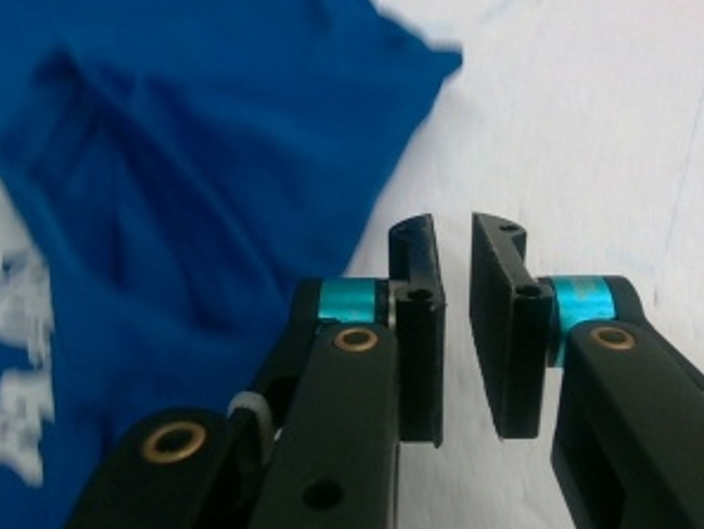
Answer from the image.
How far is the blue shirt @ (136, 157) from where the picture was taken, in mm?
It's about 143 mm away.
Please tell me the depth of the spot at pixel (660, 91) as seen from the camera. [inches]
Somewhere near 6.3 in.
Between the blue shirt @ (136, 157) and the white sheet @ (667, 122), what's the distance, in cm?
Just about 16.0 cm.
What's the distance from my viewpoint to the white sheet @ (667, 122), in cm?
15.6 cm from the camera.
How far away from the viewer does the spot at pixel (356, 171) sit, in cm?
The spot at pixel (356, 171) sits about 13.8 cm away.
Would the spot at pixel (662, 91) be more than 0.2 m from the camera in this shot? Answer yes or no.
No.
